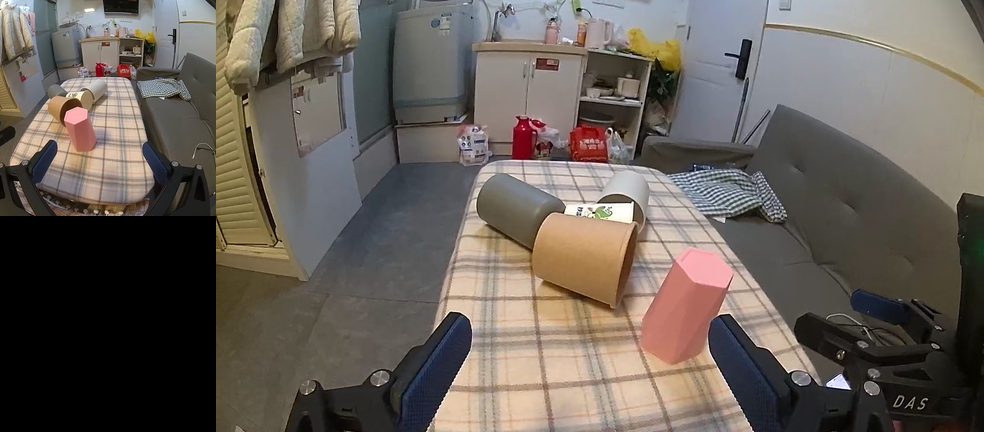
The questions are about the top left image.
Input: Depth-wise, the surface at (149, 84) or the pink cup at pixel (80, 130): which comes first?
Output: The pink cup at pixel (80, 130)
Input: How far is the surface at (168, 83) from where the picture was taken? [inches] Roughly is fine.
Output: Approx. 35 in
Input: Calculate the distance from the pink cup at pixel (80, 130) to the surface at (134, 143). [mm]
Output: Approx. 145 mm
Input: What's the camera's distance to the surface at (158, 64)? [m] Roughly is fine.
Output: Approx. 1.75 m
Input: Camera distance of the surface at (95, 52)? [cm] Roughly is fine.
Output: Approx. 174 cm
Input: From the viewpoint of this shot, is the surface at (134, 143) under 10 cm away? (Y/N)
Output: N
